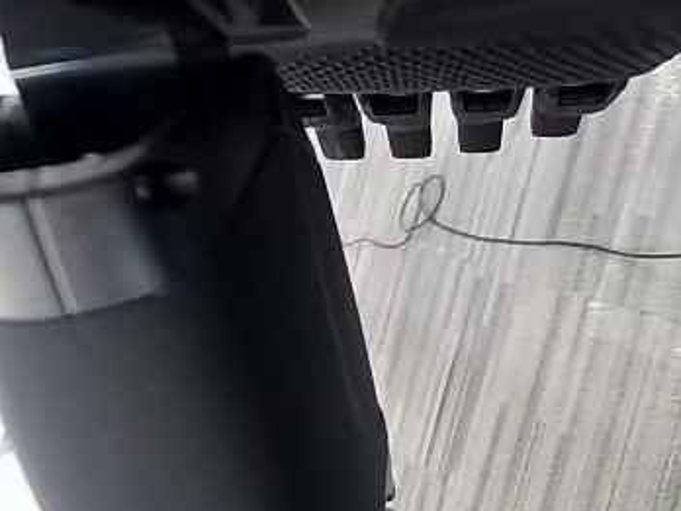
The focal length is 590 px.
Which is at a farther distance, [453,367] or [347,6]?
[453,367]

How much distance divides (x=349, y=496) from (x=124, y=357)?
3.1cm

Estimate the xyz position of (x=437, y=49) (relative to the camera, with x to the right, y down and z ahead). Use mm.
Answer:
(11, -24, 68)

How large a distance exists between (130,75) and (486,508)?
1.20 meters

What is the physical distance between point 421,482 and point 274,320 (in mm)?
1395

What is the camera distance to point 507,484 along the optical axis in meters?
1.06

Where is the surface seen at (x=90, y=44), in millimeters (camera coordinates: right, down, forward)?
(-22, -19, 55)

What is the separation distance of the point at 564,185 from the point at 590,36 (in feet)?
3.59

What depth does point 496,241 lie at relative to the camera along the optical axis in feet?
4.11

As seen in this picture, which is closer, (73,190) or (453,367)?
(73,190)

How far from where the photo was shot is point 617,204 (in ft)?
3.09

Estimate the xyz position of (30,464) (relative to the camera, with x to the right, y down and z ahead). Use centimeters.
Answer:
(-3.1, 2.1, 6.4)

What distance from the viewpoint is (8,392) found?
0.198 ft

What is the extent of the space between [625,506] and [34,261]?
0.95 meters

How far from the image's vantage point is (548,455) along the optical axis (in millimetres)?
981

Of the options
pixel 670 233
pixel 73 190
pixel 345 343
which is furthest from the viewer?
pixel 670 233

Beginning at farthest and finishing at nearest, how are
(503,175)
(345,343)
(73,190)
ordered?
(503,175) > (345,343) > (73,190)

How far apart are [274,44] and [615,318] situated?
3.149 ft

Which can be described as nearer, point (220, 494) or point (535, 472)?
point (220, 494)

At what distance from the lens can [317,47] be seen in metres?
0.07

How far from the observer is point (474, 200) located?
4.486 ft

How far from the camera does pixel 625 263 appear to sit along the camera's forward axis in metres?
0.91

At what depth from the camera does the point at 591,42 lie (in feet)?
0.21
